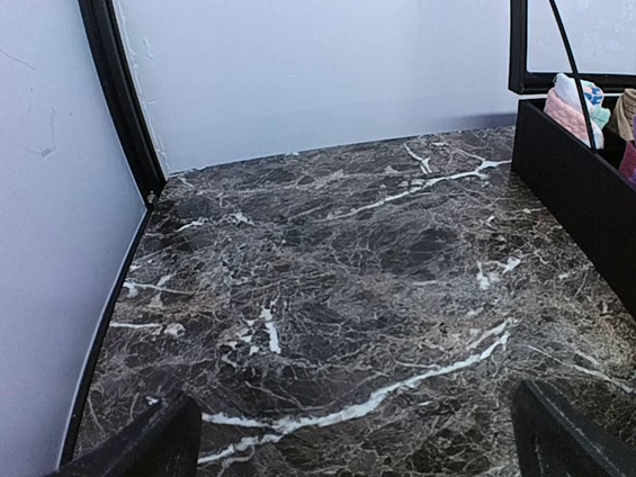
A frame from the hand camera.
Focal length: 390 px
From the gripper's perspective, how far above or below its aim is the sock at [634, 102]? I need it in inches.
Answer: Up: 2.4 inches
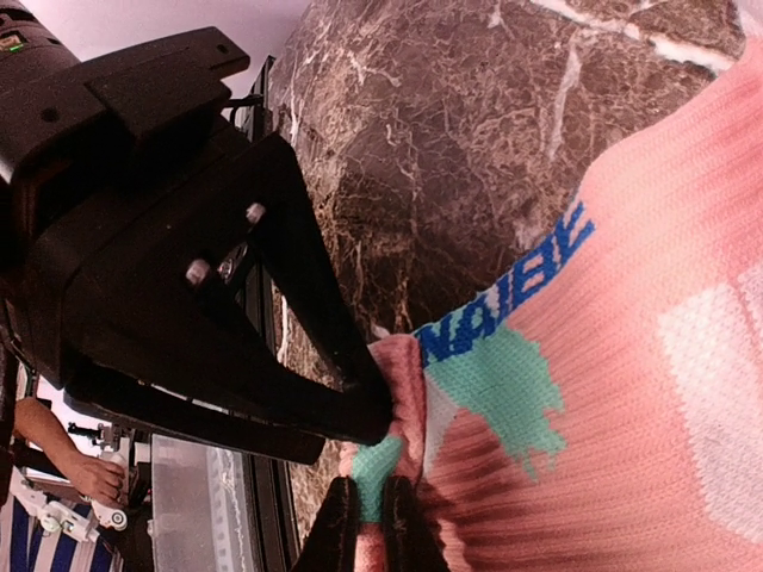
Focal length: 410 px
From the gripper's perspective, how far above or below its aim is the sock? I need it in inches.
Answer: Up: 1.6 inches
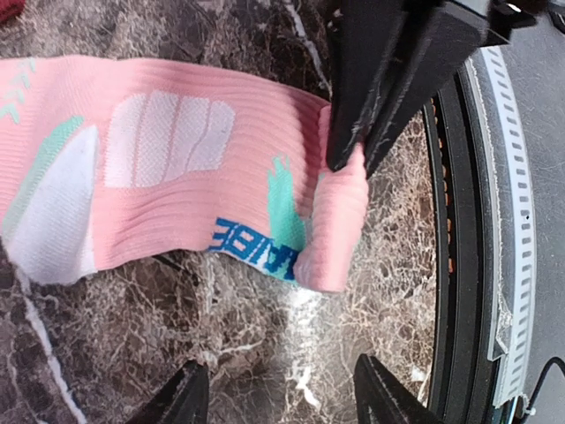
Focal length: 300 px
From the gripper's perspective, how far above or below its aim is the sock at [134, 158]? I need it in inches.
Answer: Up: 2.5 inches
